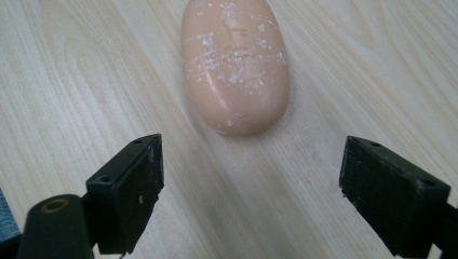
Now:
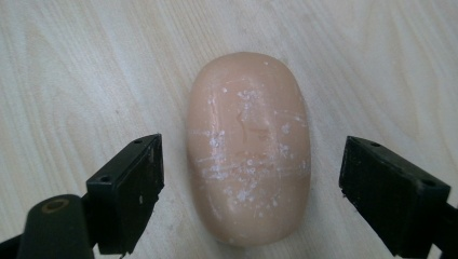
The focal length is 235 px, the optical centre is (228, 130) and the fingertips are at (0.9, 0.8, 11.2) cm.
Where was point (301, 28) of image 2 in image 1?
out of view
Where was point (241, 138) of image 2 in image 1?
[227, 36]
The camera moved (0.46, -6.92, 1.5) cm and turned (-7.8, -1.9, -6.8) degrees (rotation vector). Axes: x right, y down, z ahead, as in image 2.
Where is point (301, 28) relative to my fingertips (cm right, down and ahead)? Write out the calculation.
Match in image 1: out of view, so can't triangulate
Depth by eye ≈ 13.2 cm
Right of the camera = (x - centre x) * depth / focal length = (301 - 228) * 13.2 / 235 = 4.1 cm
Down from the camera = (y - centre y) * depth / focal length = (28 - 130) * 13.2 / 235 = -5.7 cm
Offset = (right, down, depth) - fingertips = (4.1, -5.7, 13.2) - (0.9, 0.8, 11.2) = (3.2, -6.5, 2.0) cm
Would the fingertips close on that exact spot? no
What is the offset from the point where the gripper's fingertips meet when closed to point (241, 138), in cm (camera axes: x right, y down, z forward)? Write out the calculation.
Match in image 1: (227, 36)
Lens distortion: small
Corrected for the turn = (227, 36) rotated by (7.8, 1.9, 6.8) degrees = (249, -3)
Parallax in y = -3 - 138 = -141 px
Pixels from centre = -3 - 130 = -133 px
Depth = (focal length * move down - pixels from centre * move ahead) / parallax = (235 * (-6.92) - (-133) * 1.5) / (-141) = (-1626.2 - (-199.5)) / (-141) = -1426.7 / (-141) = 10.1 cm
Right of the camera = (x - centre x) * depth / focal length = (241 - 228) * 10.1 / 235 = 0.6 cm
Down from the camera = (y - centre y) * depth / focal length = (138 - 130) * 10.1 / 235 = 0.3 cm
Offset = (right, down, depth) - fingertips = (0.6, 0.3, 10.1) - (0.9, 0.8, 11.2) = (-0.3, -0.5, -1.1) cm
Would the fingertips close on that exact spot? yes
